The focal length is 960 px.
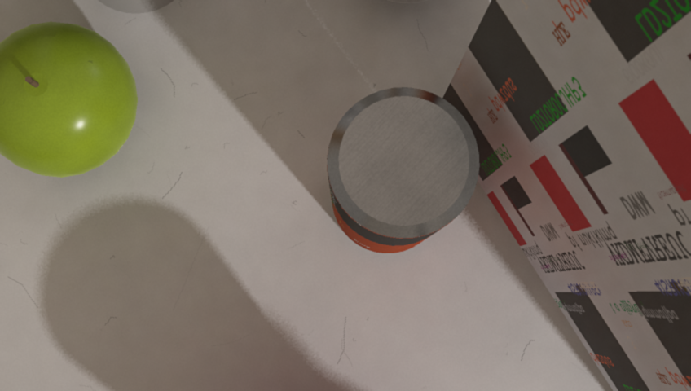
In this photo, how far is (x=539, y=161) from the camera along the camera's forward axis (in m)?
0.34

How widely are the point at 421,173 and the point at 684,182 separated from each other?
0.11 m

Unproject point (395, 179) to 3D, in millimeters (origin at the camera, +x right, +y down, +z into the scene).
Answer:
(17, -5, 328)

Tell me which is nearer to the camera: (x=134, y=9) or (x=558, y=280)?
(x=558, y=280)

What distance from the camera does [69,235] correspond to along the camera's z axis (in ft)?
1.51

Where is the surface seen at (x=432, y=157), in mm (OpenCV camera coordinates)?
(30, -13, 328)

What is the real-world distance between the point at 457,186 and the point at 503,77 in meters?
0.04

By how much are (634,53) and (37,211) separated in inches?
12.94

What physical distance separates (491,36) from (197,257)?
8.25 inches

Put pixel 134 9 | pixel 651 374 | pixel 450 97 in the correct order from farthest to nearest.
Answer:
pixel 134 9 > pixel 450 97 > pixel 651 374

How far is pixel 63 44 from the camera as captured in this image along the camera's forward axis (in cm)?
40.9

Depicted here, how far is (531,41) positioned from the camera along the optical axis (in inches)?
10.72

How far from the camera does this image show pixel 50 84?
40.2 centimetres

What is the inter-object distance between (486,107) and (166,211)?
17.5 centimetres

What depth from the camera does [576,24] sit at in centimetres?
23.5

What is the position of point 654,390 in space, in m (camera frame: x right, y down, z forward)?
(0.122, 0.077, 0.376)

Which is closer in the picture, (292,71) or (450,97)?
(450,97)

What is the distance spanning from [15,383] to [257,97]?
0.585 ft

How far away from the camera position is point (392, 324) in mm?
456

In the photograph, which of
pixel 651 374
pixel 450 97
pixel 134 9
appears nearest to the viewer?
pixel 651 374

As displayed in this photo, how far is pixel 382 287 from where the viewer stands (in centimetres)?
45.7

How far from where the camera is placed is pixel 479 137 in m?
0.40
